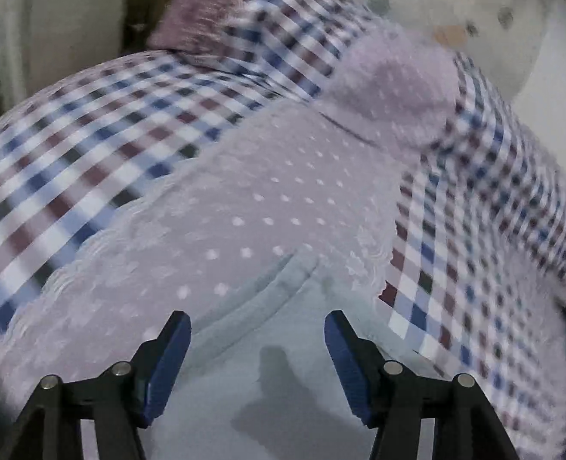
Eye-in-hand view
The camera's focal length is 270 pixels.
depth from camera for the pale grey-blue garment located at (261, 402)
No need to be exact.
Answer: 13 cm
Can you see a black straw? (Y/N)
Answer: N
